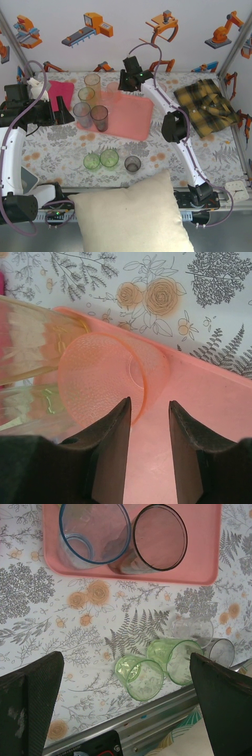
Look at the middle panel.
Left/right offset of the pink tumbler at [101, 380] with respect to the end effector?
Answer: Close to 4.5 centimeters left.
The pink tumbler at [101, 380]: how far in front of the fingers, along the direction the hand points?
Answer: 3.7 centimeters ahead.
